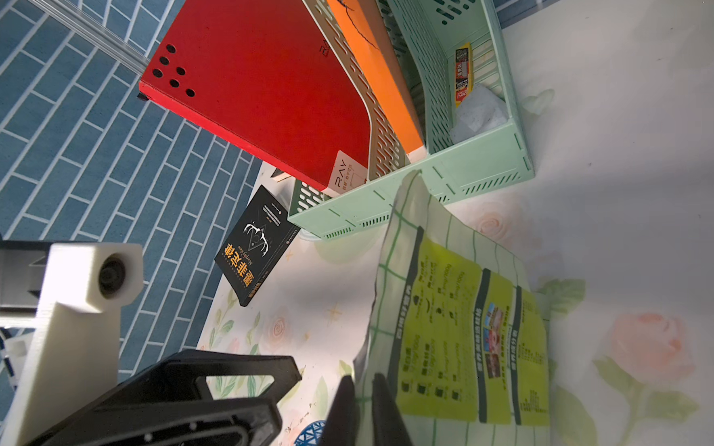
Operator: Please compute the straight-line distance between point (641, 132) and point (107, 126). I need it in inches.
Robot: Roughly 37.1 inches.
Operator: What's the distance to point (424, 427) from the camera position? I need it in inches.
Robot: 4.3 inches, roughly.
Operator: Distance of point (39, 23) from the lens? I need it in inches.
Robot: That's 22.6 inches.
Operator: From where this photo was taken, how far away is point (487, 92)? I need it in inches.
Robot: Somewhere near 14.2 inches.
Operator: Compute the norm of the vector from point (424, 427) to point (491, 338). I need it in inches.
Robot: I get 2.8 inches.
Operator: Point (641, 132) and point (491, 338): which of them is farther from the lens?
Robot: The farther one is point (641, 132).
Operator: Which is farther out, point (381, 315) or point (107, 126)?
Robot: Point (107, 126) sits farther back.
Operator: How far off is point (487, 92) from point (381, 315)? I need it in inches.
Robot: I get 14.2 inches.
